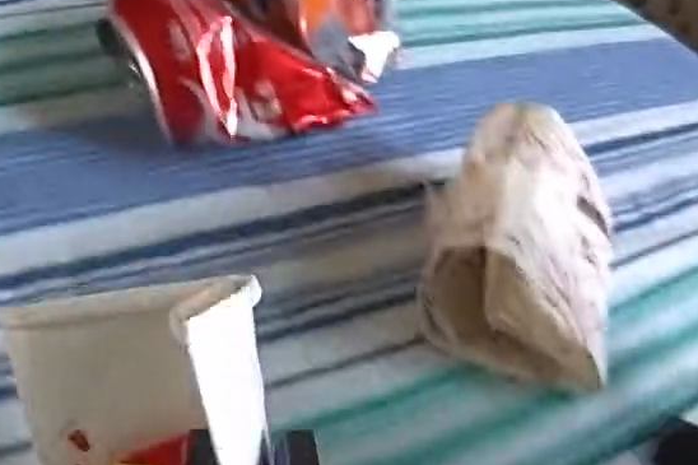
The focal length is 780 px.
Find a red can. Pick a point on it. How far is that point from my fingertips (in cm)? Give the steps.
Where the fingertips would meet: pixel (245, 462), depth ≈ 13.1 cm
Red can: pixel (219, 74), depth ≈ 23.0 cm
Forward = object depth - fingertip depth = 23.0 - 13.1 = 9.9 cm
Right of the fingertips ≈ -0.8 cm
Down from the fingertips ≈ -9.0 cm
Total distance = √(forward² + right² + down²) = √(9.9² + (-0.8)² + (-9.0)²) = 13.4 cm
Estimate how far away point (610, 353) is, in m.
0.224
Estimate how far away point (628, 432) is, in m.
0.206
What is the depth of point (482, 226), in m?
0.200
